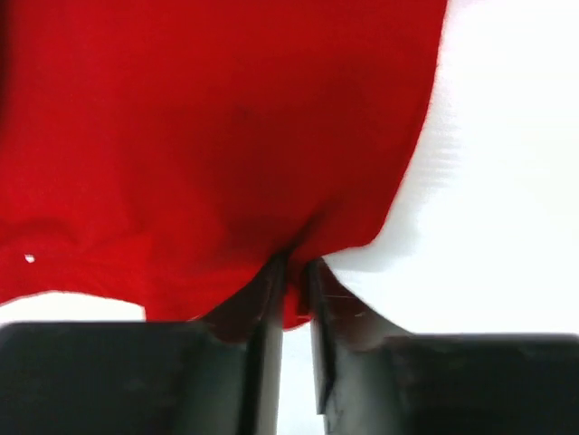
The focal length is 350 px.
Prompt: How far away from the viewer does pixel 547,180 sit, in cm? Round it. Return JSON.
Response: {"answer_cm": 11}

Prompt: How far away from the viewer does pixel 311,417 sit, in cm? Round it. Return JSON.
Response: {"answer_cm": 21}

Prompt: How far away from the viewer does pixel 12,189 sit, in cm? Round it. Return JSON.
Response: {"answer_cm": 17}

